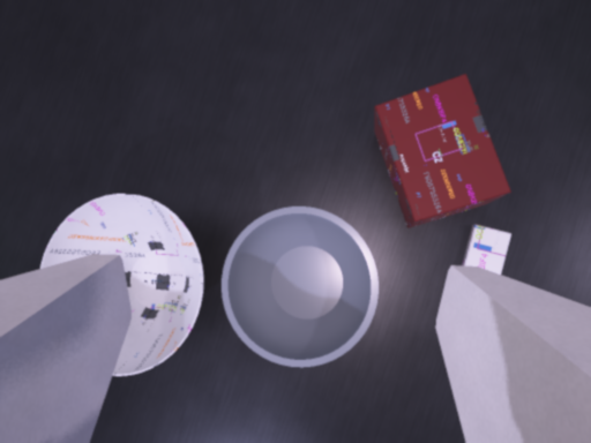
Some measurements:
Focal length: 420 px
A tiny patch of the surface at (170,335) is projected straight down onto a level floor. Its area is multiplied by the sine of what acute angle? 34 deg
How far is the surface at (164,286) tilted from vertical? 90 deg
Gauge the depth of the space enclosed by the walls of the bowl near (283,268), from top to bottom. 0.042 meters
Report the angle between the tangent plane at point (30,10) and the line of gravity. 90 deg
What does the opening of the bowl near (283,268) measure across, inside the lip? 0.101 meters
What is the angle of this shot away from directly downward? 11 deg
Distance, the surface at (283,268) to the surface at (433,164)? 0.140 meters
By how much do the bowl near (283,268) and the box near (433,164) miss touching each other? 0.034 meters
